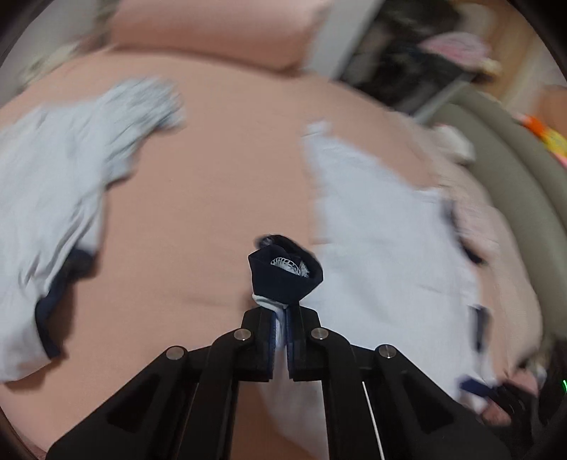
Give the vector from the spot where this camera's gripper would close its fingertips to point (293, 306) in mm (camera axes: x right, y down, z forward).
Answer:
(7, -1, -32)

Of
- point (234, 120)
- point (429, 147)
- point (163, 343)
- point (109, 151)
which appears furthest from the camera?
point (429, 147)

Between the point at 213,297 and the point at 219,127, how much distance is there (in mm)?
233

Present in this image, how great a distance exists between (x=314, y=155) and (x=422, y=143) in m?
0.825

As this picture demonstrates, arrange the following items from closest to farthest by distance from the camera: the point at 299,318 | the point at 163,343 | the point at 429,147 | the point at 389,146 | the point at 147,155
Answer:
the point at 299,318 < the point at 163,343 < the point at 147,155 < the point at 389,146 < the point at 429,147

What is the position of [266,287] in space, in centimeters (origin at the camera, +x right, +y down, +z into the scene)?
(-0.5, 2.4, 9.7)

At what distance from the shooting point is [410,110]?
155.7cm

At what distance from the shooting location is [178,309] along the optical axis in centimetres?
12.8

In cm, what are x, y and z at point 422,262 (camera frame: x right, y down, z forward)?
(21.1, 3.9, 26.5)

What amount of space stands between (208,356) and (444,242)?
44.5 cm

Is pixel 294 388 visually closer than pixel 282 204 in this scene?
Yes

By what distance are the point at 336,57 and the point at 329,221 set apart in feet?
6.006

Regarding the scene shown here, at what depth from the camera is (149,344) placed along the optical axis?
0.348ft

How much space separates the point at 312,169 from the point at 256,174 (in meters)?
0.091

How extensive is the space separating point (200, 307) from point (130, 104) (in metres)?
0.267

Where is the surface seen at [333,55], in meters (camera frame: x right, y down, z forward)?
(0.453, -1.464, 1.268)

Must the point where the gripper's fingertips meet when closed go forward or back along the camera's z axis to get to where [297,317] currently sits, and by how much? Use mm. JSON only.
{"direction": "back", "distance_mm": 40}

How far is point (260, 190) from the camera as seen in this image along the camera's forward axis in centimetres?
22.2

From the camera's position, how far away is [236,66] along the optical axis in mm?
509

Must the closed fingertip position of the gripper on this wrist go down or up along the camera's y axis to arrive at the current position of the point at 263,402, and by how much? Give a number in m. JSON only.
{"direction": "down", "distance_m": 0.074}

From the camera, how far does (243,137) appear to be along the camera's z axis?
271 millimetres

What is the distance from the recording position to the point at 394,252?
9.82 inches

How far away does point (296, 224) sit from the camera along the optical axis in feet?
0.704

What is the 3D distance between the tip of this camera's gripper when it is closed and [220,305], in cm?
4.3

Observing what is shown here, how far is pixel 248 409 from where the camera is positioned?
105 mm

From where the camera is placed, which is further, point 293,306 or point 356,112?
point 356,112

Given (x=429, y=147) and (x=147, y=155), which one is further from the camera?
(x=429, y=147)
